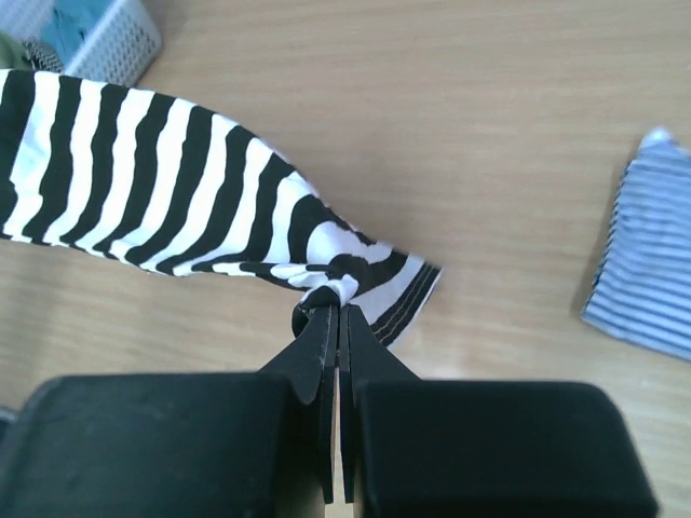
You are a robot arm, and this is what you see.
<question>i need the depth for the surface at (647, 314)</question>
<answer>33.0 cm</answer>
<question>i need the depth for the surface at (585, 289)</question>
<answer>37.3 cm</answer>
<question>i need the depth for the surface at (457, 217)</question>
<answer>42.4 cm</answer>
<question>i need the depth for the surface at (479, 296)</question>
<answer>40.1 cm</answer>
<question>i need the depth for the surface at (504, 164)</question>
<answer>41.9 cm</answer>
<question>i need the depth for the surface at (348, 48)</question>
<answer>50.7 cm</answer>
